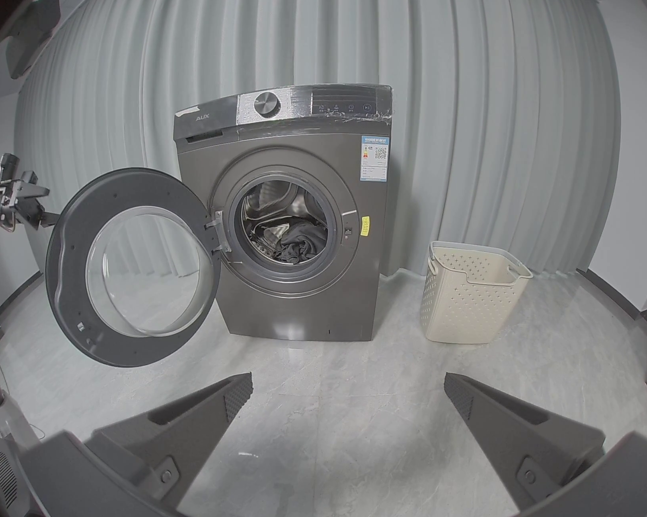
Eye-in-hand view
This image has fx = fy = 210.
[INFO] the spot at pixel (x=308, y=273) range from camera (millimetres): 645
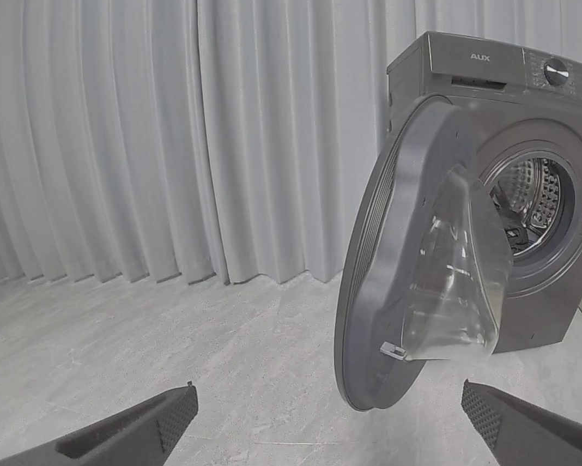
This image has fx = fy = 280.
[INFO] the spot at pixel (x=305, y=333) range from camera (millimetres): 929
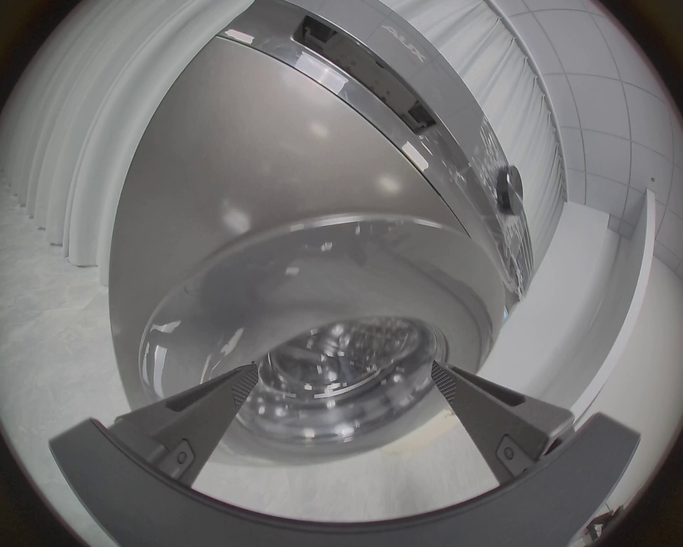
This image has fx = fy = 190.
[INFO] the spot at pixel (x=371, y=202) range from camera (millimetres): 129
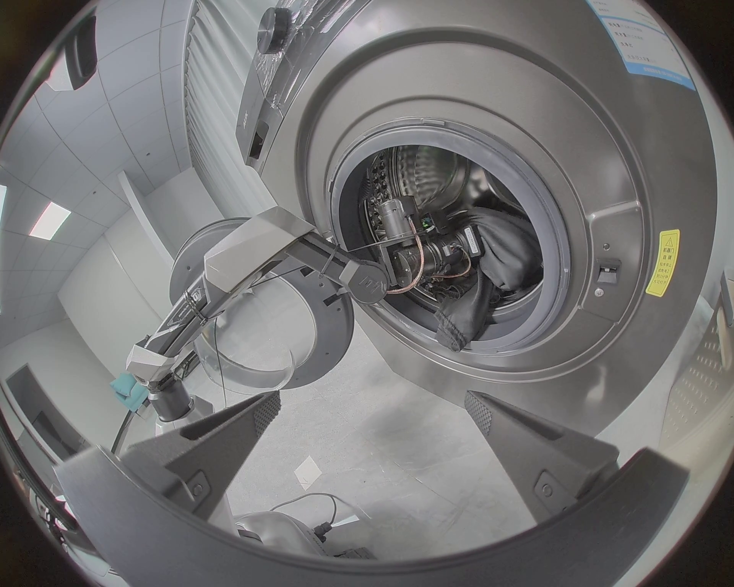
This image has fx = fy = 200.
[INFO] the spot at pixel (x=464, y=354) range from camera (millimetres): 304
